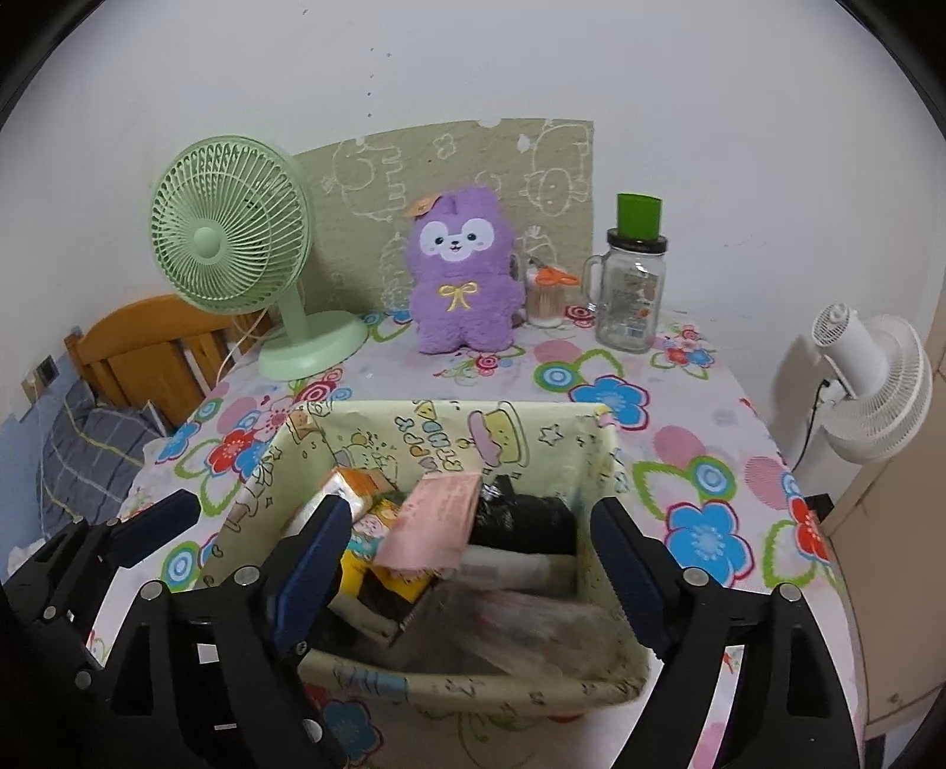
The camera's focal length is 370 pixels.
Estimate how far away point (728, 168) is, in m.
0.35
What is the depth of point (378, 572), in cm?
14.9
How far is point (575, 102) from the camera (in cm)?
34.0
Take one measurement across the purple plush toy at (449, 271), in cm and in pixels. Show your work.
Actual span ~ 11.8 cm
Opposite edges: (412, 275), (509, 266)
Span in pixels = sqrt((509 - 412)**2 + (275 - 266)**2) = 97 px
